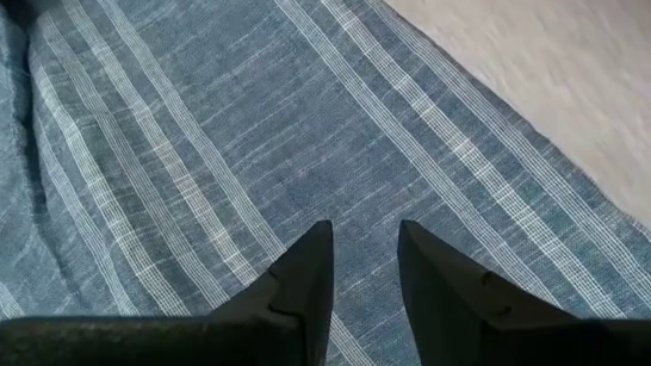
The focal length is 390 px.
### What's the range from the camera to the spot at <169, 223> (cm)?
16.9cm

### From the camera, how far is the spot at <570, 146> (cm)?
15.8cm

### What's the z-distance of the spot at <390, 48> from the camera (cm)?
16.8cm

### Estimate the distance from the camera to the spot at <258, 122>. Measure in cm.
17.5cm

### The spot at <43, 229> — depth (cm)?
17.6cm

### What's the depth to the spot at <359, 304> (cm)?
15.6cm

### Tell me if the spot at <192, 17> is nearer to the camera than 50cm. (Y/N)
Y

